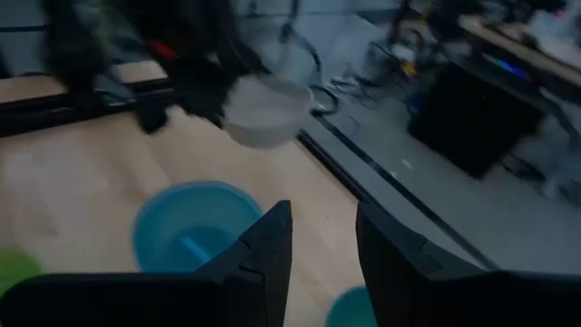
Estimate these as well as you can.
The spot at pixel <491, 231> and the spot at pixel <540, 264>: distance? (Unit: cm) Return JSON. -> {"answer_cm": 27.2}
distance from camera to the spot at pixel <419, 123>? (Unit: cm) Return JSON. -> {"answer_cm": 211.3}
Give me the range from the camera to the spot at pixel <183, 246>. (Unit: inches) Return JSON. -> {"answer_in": 16.8}
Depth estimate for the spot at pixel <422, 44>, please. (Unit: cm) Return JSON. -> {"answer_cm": 289.2}
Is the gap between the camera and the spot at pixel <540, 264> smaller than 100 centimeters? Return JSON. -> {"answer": false}
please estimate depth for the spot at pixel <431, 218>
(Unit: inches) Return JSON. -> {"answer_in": 64.4}
